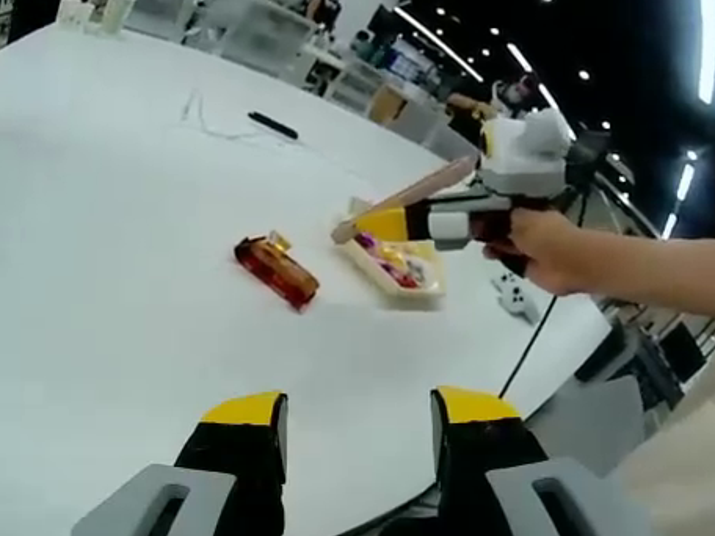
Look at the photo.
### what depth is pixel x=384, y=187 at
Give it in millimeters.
759

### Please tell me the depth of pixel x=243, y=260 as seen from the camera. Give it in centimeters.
33.2

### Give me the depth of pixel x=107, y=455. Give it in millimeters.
140

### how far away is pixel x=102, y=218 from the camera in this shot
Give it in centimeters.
25.5

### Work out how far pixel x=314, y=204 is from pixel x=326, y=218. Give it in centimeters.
3.3

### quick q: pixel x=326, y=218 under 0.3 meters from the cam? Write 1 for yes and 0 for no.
0

